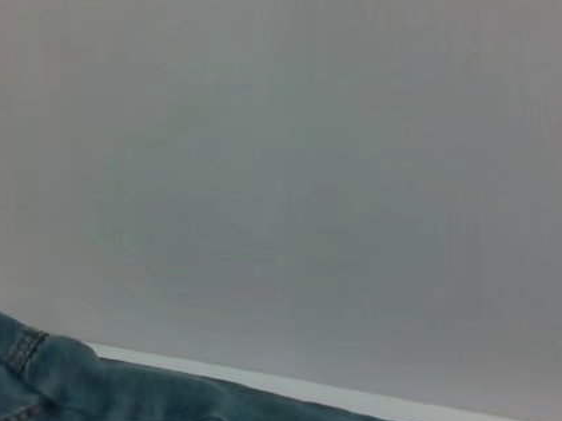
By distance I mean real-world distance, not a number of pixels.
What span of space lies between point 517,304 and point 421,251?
0.050m

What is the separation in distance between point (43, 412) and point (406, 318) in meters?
0.200

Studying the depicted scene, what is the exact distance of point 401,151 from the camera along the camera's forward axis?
385mm

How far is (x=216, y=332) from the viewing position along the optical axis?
48.2 cm

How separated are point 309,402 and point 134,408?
0.309 feet

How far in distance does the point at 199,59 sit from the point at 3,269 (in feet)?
0.777

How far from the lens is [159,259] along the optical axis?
1.591ft

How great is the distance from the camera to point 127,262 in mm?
499

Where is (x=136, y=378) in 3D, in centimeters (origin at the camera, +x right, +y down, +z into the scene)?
(-8.2, 9.5, 45.6)

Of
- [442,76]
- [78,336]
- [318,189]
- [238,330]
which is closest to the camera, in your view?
[442,76]

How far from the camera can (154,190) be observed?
0.467 metres

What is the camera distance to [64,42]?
458 mm

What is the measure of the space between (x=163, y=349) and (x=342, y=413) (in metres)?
0.151

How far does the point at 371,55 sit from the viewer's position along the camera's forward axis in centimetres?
37.5

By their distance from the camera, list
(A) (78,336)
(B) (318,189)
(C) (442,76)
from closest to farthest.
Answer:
(C) (442,76) → (B) (318,189) → (A) (78,336)

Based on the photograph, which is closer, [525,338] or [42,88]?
[525,338]

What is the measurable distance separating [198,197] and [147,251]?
58 millimetres

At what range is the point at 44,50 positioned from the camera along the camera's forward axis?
0.468m

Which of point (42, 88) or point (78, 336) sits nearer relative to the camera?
point (42, 88)

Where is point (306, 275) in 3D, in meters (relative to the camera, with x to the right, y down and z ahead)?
(0.014, 0.035, 0.436)

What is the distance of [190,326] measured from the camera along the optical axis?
1.614 feet

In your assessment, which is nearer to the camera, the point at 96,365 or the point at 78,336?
the point at 96,365

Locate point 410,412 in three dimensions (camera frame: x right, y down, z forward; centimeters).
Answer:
(6.6, 10.3, 41.5)
